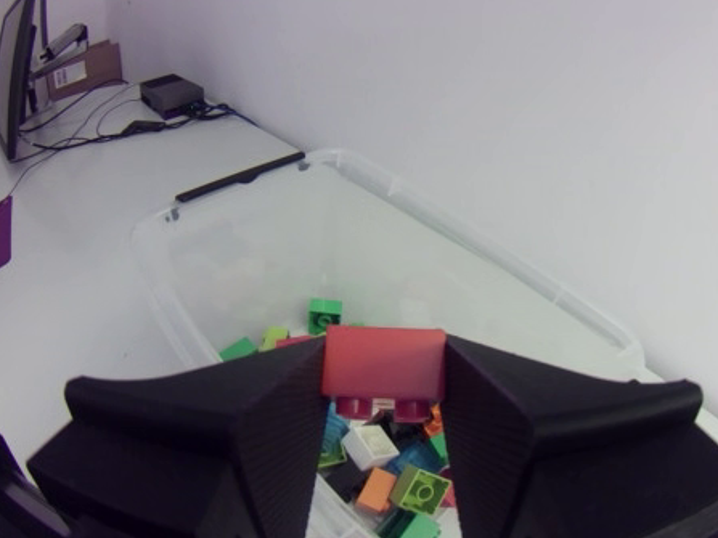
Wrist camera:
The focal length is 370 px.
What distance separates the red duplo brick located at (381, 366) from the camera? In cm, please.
9 cm.
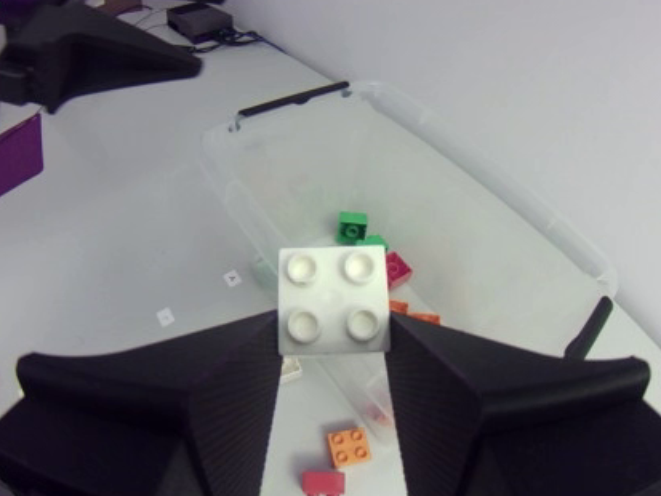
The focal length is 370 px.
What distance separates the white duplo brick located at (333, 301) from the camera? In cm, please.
10 cm.
